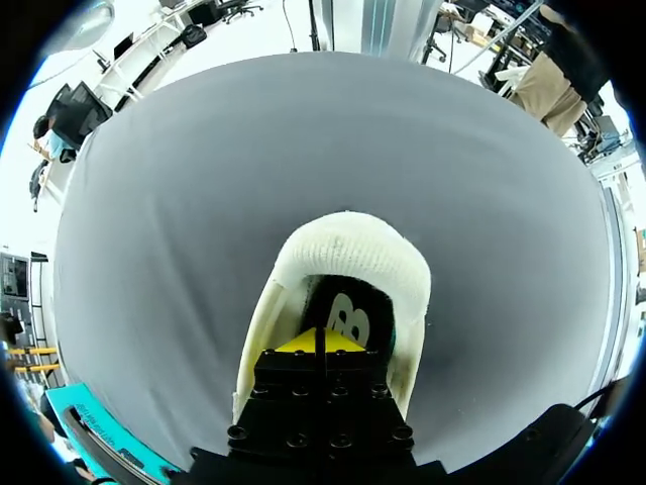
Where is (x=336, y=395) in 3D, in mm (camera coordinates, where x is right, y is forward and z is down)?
(5, 61, 51)

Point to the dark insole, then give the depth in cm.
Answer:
(348,316), 11.4 cm

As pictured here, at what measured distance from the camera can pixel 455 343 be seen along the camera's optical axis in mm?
146

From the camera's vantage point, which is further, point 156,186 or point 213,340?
point 156,186

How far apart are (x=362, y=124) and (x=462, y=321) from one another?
208 millimetres

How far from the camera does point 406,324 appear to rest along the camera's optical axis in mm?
88

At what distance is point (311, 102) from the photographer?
7.64 inches

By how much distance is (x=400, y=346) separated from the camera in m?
0.091

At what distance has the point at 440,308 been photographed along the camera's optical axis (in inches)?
6.00

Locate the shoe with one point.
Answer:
(348,248)

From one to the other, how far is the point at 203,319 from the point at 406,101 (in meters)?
0.310

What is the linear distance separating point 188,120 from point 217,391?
321 millimetres

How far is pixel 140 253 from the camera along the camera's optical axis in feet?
0.586

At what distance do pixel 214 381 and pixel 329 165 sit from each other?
22.6cm

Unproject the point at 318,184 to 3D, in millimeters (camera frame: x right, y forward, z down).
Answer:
(-3, 176, -54)

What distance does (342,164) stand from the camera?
7.01 inches

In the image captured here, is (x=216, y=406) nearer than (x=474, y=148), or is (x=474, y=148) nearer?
(x=216, y=406)

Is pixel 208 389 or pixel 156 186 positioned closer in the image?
pixel 208 389

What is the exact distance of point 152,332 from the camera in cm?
16.3
